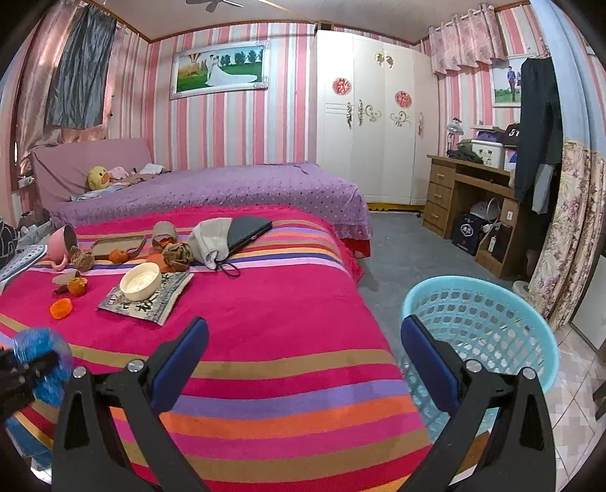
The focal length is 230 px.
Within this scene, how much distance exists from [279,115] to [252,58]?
0.93 meters

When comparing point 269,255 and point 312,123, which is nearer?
point 269,255

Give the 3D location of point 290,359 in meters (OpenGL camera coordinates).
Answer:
(-0.012, -0.095, -0.183)

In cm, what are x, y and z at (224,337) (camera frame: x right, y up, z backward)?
(-7.6, -8.4, -20.2)

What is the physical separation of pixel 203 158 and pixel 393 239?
98.54 inches

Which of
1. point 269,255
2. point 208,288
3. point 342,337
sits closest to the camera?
point 342,337

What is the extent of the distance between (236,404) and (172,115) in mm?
3389

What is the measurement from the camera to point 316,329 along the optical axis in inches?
8.57

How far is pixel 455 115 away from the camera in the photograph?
77.89 inches

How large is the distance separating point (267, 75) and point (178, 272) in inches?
120.29

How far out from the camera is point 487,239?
1386 mm

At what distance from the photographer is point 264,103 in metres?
2.53

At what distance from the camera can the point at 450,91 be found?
1926mm

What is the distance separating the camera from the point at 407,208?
264.6cm

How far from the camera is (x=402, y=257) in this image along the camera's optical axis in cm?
150.4

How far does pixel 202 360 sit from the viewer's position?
0.17m

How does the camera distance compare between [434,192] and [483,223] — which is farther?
[434,192]
